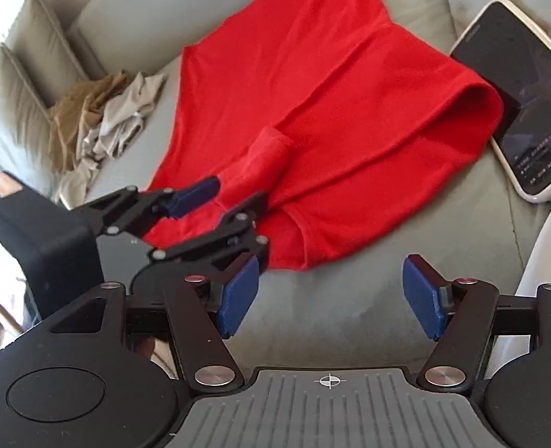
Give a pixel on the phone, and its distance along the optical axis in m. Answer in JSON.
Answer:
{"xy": [535, 96], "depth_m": 0.199}

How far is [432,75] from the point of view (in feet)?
0.868

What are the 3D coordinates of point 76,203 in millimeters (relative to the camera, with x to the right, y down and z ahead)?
(-443, -34, 781)

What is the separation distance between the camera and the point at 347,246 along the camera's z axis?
25.5cm

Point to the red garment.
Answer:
(316, 75)

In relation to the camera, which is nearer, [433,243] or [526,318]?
[526,318]

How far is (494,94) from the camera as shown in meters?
0.219

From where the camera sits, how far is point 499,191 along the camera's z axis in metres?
0.220

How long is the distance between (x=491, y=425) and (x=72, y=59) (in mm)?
1099

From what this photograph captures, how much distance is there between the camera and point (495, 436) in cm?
4.4

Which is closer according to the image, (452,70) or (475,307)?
(475,307)

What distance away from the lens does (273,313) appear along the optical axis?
0.291m

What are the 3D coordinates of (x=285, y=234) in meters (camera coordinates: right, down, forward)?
(0.008, 0.008, 0.305)

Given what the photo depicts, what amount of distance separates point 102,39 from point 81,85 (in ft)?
0.420

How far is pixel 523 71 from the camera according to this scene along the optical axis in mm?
208

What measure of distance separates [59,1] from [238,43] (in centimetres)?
73.1

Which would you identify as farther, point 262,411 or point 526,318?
point 526,318

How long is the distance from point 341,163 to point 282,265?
8.9cm

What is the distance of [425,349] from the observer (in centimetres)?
21.7
